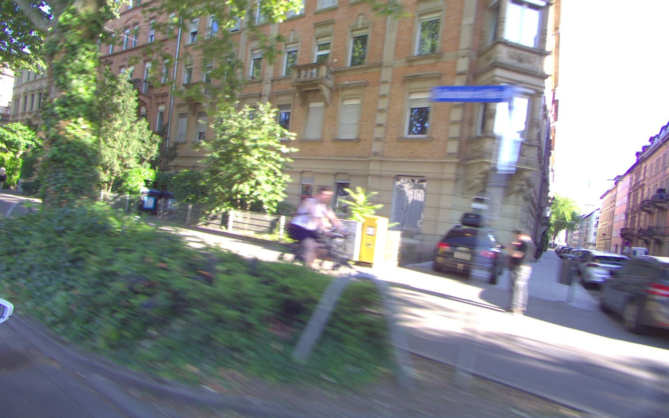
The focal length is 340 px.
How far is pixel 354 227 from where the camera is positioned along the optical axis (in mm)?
9322

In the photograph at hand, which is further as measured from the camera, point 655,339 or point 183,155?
point 183,155

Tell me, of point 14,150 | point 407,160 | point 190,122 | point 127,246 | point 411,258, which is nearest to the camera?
point 127,246

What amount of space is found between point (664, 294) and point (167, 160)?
2371cm

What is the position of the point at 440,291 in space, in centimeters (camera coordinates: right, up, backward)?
(221, -148, -726)

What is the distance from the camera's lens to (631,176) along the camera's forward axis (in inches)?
2309

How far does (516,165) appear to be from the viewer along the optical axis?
44.5 feet

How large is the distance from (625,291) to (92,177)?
1078 centimetres

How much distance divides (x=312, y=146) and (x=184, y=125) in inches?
474

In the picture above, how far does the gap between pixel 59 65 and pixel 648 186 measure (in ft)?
204

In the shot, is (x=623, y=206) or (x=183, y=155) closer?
(x=183, y=155)

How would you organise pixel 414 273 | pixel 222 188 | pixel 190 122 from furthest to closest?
pixel 190 122 → pixel 222 188 → pixel 414 273

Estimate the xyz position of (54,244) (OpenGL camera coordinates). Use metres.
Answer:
(-3.66, -0.32, -4.48)

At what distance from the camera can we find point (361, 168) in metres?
16.9

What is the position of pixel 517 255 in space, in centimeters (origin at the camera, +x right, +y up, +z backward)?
(346, -69, -655)

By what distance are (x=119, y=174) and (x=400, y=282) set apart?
64.1 feet

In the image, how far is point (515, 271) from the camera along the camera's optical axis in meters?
6.50

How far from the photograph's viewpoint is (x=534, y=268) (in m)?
17.5

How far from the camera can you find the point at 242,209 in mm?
14041

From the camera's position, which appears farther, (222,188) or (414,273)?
(222,188)

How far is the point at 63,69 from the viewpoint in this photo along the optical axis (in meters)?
6.16

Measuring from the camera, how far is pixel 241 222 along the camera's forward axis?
45.9ft

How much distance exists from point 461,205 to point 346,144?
20.9ft
